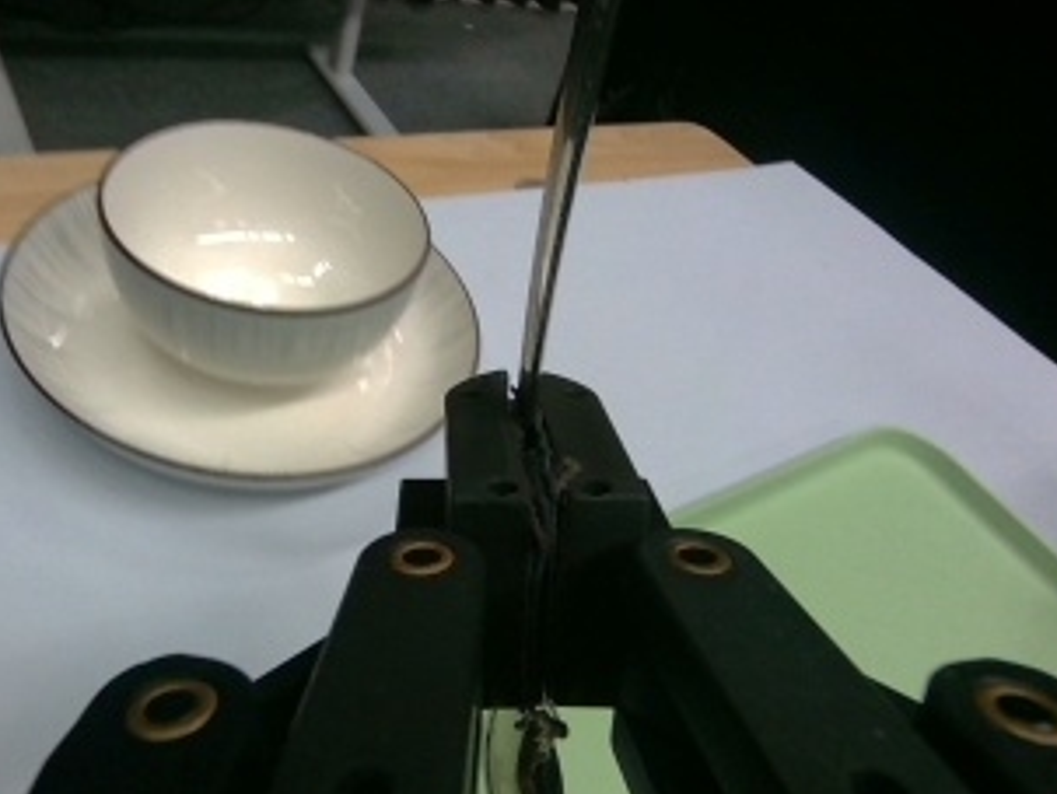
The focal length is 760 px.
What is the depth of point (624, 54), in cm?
151.1
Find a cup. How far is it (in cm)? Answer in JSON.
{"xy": [267, 229], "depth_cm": 31.0}
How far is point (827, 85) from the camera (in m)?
1.17
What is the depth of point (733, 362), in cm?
41.3
